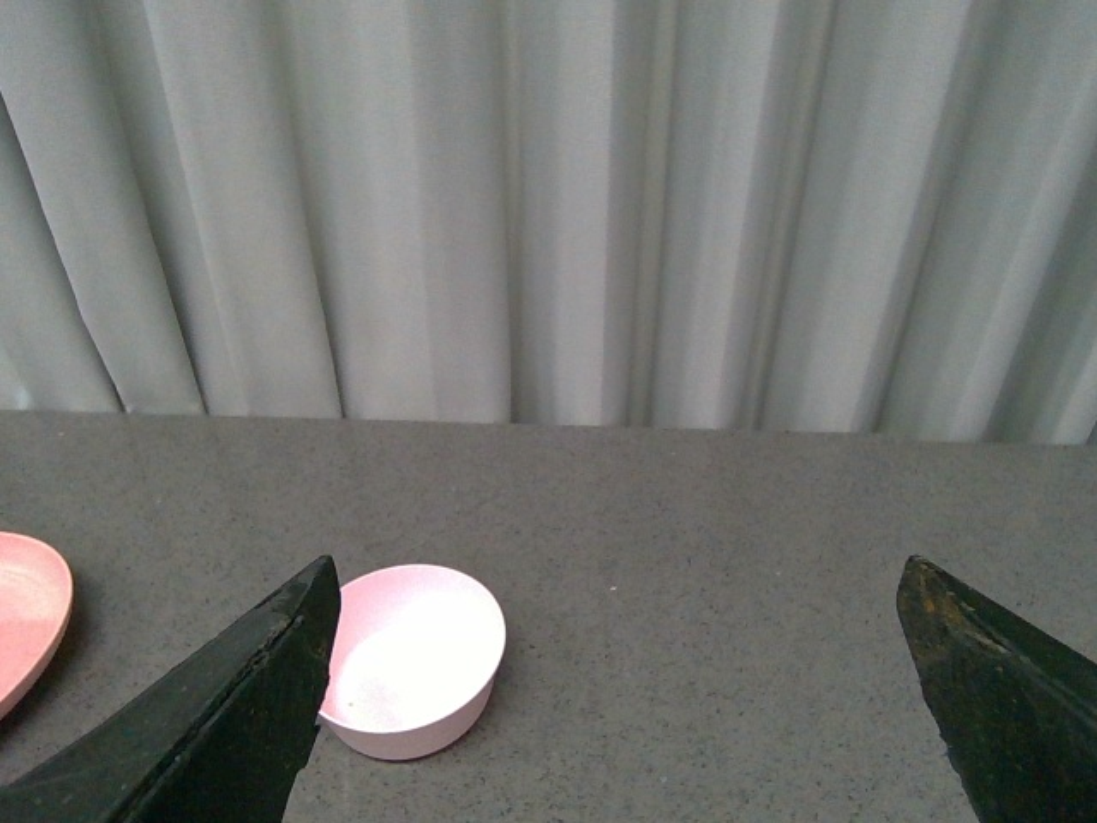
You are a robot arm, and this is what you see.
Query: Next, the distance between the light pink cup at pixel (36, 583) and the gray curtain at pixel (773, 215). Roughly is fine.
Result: Approx. 67 cm
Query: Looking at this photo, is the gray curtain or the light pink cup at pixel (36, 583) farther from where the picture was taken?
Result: The gray curtain
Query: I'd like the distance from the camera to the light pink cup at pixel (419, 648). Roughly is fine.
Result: Approx. 46 cm
